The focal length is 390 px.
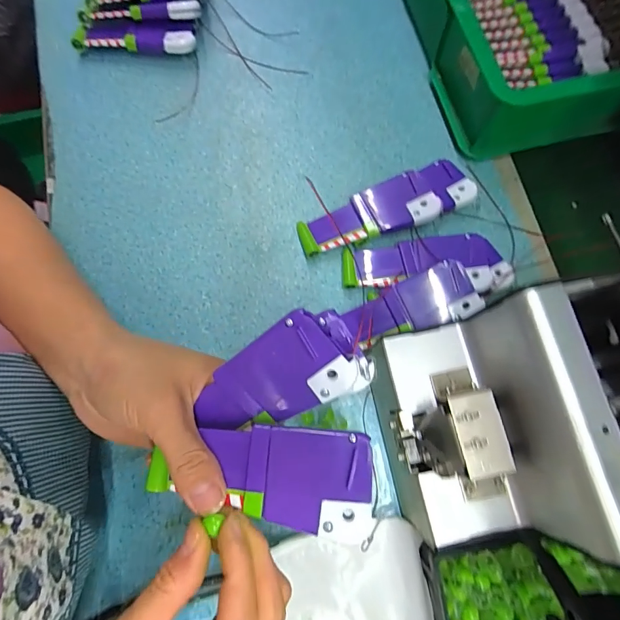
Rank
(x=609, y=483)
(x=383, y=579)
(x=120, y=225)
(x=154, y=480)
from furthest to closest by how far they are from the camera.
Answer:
1. (x=120, y=225)
2. (x=383, y=579)
3. (x=154, y=480)
4. (x=609, y=483)

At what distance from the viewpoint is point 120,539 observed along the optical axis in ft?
0.94

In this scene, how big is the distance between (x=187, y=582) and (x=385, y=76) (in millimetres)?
460

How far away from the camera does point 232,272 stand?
1.124 feet

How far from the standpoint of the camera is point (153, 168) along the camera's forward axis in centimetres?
36.7

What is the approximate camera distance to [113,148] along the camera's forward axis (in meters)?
0.37

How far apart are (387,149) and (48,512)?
383mm

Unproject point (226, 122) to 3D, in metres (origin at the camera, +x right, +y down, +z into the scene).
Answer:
(-0.083, -0.186, 0.385)

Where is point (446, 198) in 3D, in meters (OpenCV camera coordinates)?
(0.123, -0.100, 0.348)

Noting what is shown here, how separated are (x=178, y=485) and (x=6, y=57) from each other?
76.0 cm

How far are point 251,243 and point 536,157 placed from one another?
404mm

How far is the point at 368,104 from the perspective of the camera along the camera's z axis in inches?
15.66

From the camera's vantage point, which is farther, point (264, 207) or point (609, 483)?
point (264, 207)

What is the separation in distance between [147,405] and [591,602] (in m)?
0.22

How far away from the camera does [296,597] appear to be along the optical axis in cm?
27.4

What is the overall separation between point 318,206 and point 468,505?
0.26 m

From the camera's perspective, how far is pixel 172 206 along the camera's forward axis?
36.0 centimetres

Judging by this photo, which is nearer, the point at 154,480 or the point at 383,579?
the point at 154,480

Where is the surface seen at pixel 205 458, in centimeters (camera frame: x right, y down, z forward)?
(-5.3, 7.5, 19.6)

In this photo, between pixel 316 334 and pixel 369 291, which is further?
pixel 369 291

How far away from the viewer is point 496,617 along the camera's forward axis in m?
0.24

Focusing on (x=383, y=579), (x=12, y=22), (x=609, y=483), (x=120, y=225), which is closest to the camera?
(x=609, y=483)

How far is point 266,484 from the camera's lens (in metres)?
0.20
